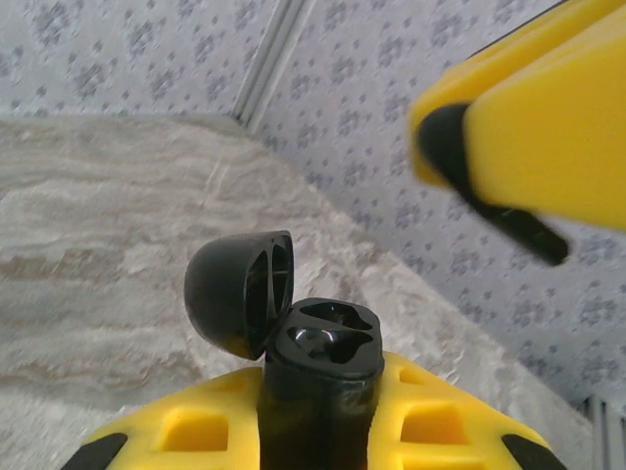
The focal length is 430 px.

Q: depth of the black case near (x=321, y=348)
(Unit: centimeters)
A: Approximately 7.7 cm.
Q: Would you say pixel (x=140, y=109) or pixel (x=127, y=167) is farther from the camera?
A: Pixel (x=140, y=109).
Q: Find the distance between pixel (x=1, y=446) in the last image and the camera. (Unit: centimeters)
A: It's roughly 23.6 cm from the lens.
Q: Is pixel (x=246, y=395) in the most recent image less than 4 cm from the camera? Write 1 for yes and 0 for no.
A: 0
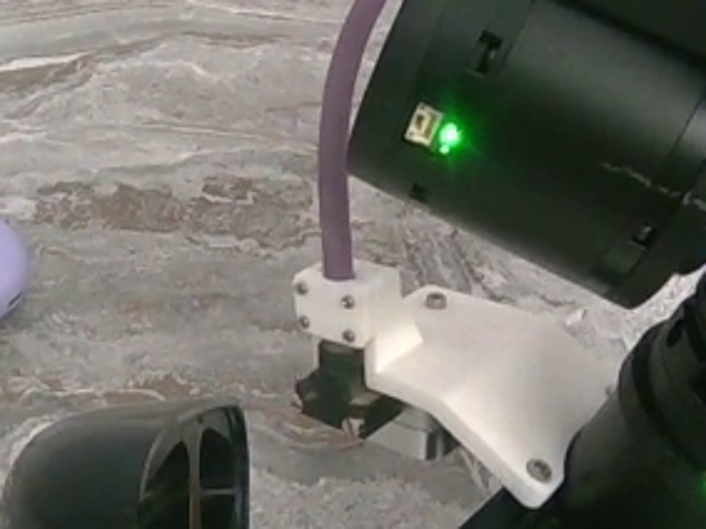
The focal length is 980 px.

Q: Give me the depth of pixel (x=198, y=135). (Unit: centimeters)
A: I'd say 44.1 cm.
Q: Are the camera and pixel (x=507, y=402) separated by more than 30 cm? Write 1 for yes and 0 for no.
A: 0
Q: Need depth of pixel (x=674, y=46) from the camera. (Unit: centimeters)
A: 15.4 cm.
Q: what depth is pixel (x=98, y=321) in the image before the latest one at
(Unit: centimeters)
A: Close to 32.3 cm.
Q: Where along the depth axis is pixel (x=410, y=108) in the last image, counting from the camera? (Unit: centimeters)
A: The camera is 16.3 cm from pixel (x=410, y=108) in the last image.
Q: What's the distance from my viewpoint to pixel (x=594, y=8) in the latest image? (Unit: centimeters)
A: 15.4 cm or so.
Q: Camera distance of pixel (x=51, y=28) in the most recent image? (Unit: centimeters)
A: I'd estimate 46.2 cm.
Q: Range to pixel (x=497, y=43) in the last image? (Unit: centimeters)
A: 15.7 cm or so.
